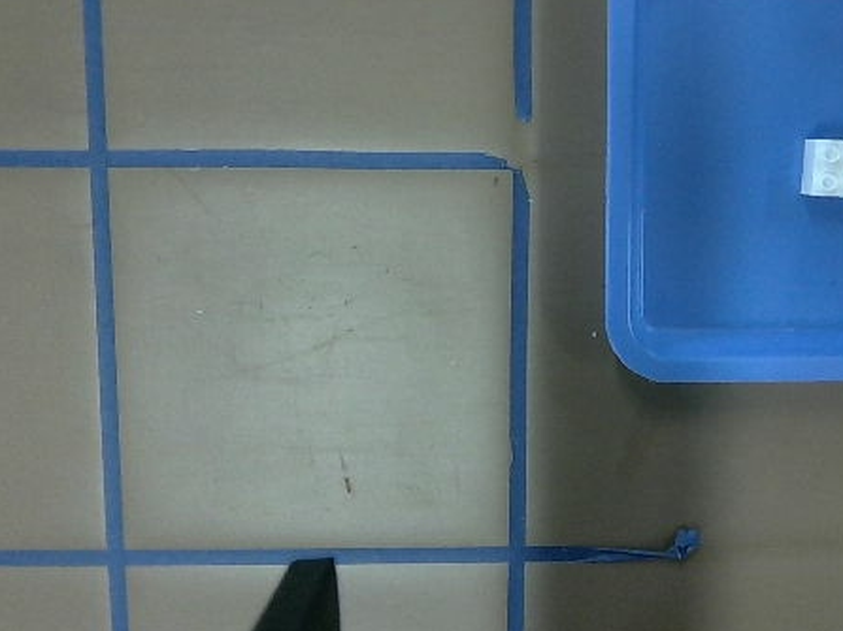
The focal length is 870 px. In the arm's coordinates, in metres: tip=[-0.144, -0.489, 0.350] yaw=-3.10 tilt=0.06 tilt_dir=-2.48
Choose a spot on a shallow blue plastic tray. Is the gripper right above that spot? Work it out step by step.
Shallow blue plastic tray: at (777, 21)
Spot straight below the gripper: (537, 304)
Offset right in the picture ~ 0.143 m
Offset up in the picture ~ 0.160 m
Picture right, in the arm's axes = (cos(yaw), sin(yaw)) = (cos(-3.10), sin(-3.10)) = (-0.999, -0.042)
Picture up, in the arm's axes = (-sin(yaw), cos(yaw)) = (0.042, -0.999)
Move = offset right * picture right + offset up * picture up = 0.143 * (-0.999, -0.042) + 0.160 * (0.042, -0.999) = (-0.136, -0.166) m
New position = tip + move = (-0.144, -0.489) + (-0.136, -0.166) = (-0.280, -0.655) m
Distance to move = sqrt((-0.136)**2 + (-0.166)**2) = 0.215 m
Lined up (within 0.02 m)? 0.215 >= 0.02, so no
